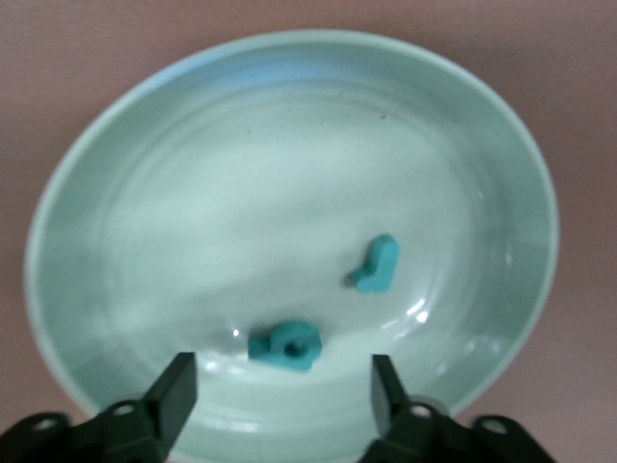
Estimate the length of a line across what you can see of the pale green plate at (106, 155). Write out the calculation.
Real size ≈ 18.7 cm
Edge pixels: (27, 246), (557, 246)
Size in pixels = 557 − 27 = 530 px
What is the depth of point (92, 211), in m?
0.125
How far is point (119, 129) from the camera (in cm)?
10.8
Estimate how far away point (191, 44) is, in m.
0.120
